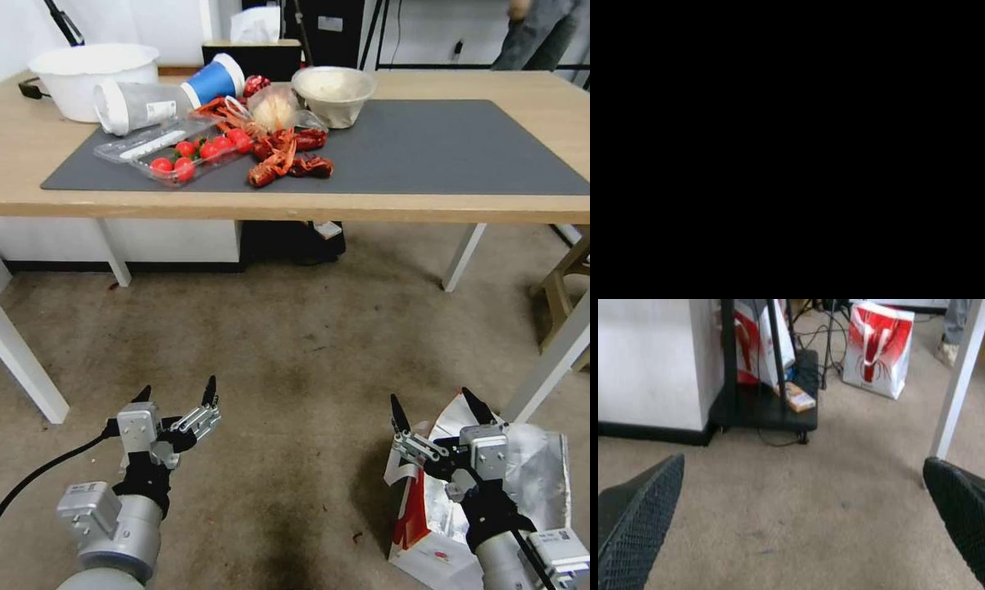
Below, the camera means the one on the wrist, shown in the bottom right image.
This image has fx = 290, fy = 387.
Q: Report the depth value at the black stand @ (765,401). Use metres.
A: Close to 1.179 metres.
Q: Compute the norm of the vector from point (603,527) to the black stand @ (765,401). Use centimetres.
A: Close to 111.9 centimetres.
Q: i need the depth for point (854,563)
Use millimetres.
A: 741 millimetres.
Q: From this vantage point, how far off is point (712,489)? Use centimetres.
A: Maybe 90.8 centimetres.
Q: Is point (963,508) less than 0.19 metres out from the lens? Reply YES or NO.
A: YES
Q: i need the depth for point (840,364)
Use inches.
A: It's roughly 63.9 inches from the lens.
